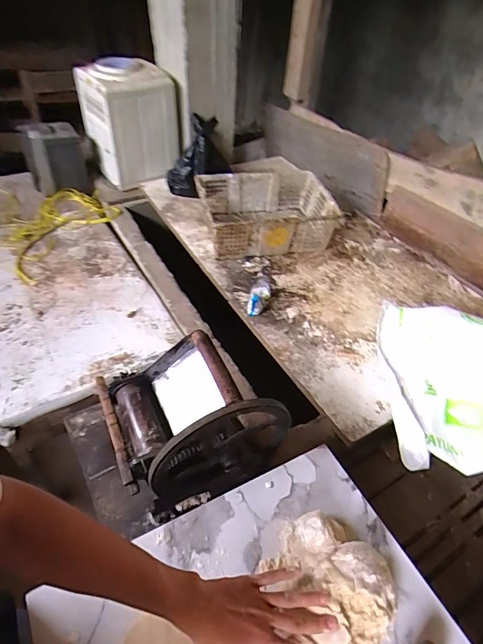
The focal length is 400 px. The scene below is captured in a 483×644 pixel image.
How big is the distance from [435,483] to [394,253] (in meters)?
0.82

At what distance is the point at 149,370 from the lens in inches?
29.66

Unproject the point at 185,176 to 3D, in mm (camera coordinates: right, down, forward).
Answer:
(-218, -564, 1535)

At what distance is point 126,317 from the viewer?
3.903 feet

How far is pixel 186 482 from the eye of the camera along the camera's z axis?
2.329 feet

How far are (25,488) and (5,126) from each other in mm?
2457

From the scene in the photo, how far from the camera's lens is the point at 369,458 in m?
1.10

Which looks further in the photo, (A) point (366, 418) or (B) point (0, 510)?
(A) point (366, 418)

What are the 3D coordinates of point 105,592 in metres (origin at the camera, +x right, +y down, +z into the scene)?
(-0.134, 0.267, 0.391)

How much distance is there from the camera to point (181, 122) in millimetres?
1694

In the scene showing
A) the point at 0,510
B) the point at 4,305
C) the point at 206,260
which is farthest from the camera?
the point at 206,260

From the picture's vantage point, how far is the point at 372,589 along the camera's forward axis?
492 millimetres

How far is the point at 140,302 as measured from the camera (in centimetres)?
122.0

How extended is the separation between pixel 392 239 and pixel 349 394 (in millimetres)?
793

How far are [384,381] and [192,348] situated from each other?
0.57 meters

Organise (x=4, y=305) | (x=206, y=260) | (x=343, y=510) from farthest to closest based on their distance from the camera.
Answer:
1. (x=206, y=260)
2. (x=4, y=305)
3. (x=343, y=510)

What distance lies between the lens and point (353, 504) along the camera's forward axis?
62.9cm

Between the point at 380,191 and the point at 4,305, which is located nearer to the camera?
the point at 4,305

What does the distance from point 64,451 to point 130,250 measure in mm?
687

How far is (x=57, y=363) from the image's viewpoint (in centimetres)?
106.8

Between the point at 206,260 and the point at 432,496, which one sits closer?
the point at 432,496

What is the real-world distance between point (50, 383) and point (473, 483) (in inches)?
44.56

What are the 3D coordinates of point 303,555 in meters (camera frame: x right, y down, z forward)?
(0.085, 0.320, 0.546)
